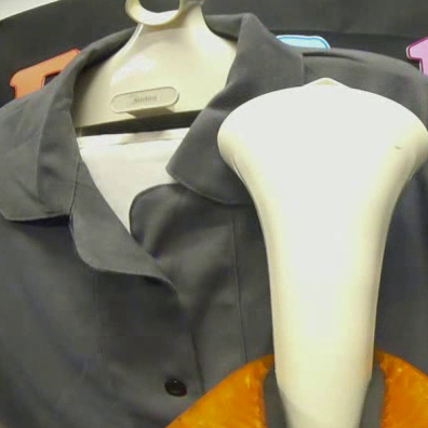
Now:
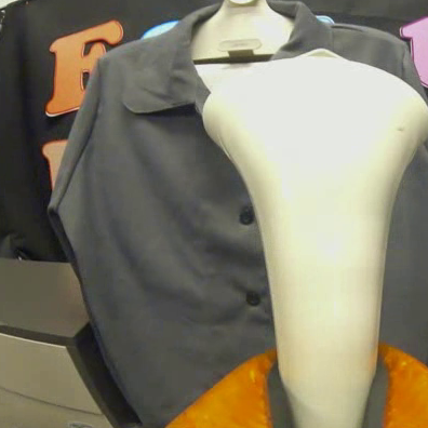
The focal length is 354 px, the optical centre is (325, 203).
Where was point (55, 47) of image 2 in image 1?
[15, 80]
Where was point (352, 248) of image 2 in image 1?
moved
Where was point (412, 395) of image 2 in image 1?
on the gripper
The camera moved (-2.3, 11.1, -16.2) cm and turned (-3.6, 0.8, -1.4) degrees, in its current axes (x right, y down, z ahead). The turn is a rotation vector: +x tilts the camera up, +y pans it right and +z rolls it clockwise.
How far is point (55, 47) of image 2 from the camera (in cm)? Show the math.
Same point in image 1: (15, 80)
Lens distortion: too large to triangulate
Depth by eye ~ 82.7 cm
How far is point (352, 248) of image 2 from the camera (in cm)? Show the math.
Same point in image 1: it moved, so can't triangulate
Depth by eye ~ 11.5 cm
